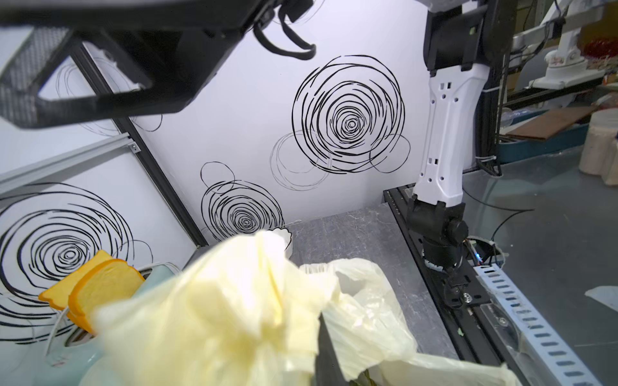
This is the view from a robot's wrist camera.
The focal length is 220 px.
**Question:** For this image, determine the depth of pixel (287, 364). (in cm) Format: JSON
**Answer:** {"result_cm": 6.3}

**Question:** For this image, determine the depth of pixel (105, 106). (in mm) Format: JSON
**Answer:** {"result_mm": 111}

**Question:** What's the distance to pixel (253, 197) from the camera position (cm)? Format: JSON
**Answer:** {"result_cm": 77.9}

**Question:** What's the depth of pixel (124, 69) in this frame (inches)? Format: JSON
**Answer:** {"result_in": 4.5}

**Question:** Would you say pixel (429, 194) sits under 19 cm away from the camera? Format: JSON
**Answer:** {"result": false}

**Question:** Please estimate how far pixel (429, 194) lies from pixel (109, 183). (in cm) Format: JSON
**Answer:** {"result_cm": 81.7}

